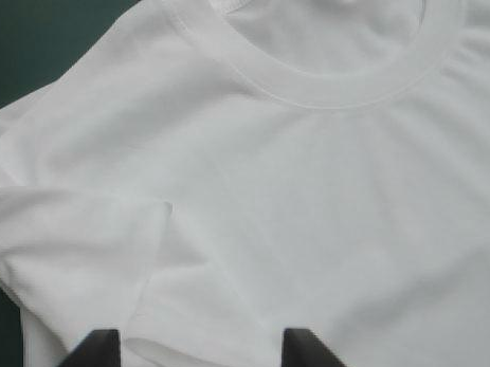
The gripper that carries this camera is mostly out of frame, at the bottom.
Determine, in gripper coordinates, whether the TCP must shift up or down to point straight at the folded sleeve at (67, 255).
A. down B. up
A. down
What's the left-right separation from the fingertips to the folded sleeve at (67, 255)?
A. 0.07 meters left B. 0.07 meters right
A. 0.07 meters left
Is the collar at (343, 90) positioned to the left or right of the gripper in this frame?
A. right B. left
A. right
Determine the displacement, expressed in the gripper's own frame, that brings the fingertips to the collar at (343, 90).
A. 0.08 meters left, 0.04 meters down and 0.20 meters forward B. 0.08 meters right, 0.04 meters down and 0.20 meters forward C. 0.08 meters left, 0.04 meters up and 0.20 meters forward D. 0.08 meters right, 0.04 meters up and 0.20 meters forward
D. 0.08 meters right, 0.04 meters up and 0.20 meters forward
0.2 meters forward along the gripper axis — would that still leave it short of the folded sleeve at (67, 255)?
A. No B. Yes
A. No
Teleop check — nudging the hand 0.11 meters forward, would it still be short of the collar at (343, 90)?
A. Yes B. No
A. Yes
